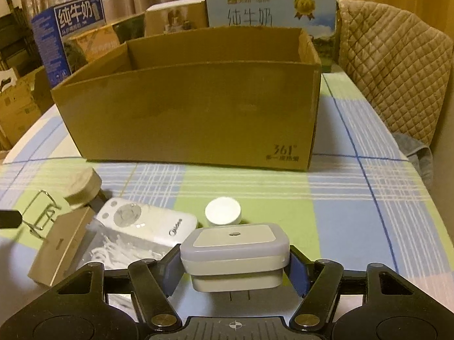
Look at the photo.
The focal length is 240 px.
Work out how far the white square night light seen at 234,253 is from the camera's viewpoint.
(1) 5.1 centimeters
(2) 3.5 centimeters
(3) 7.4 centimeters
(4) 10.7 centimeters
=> 4
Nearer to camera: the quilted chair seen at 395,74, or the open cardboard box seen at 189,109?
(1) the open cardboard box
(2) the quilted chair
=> 1
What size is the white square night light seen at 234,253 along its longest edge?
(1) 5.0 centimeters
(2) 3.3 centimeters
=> 1
